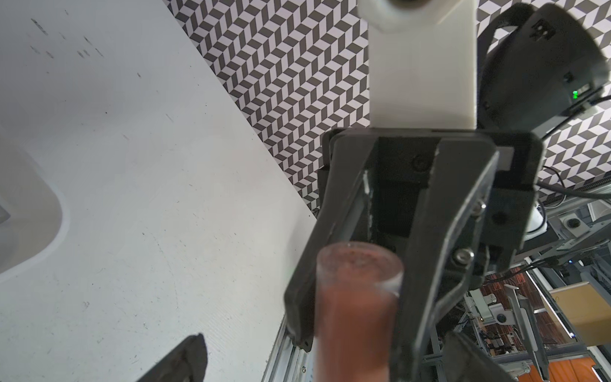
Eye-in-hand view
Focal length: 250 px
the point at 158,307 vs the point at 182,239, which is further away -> The point at 182,239
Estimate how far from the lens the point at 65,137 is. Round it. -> ~32 cm
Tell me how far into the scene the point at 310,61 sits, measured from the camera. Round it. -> ~62 cm
